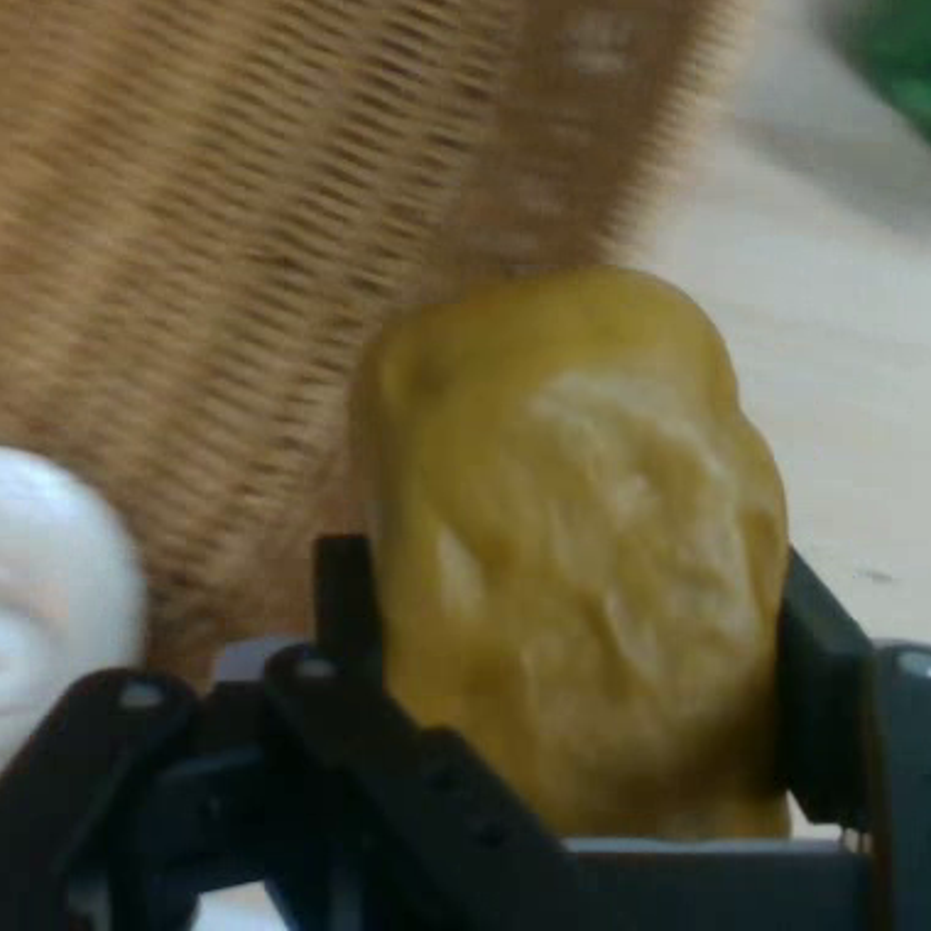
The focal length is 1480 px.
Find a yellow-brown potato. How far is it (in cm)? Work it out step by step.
Pixel: (579, 527)
Edges: (381, 592), (784, 538)
Apparent span = √((784 − 381)² + (592 − 538)²) = 407 px
True span ≈ 4.2 cm
Distance from the camera = focal length × true span / apparent span = 1480 × 4.2 / 407 = 15.3 cm
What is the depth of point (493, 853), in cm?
9.9
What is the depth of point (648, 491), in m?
0.150
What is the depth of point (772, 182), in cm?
36.8
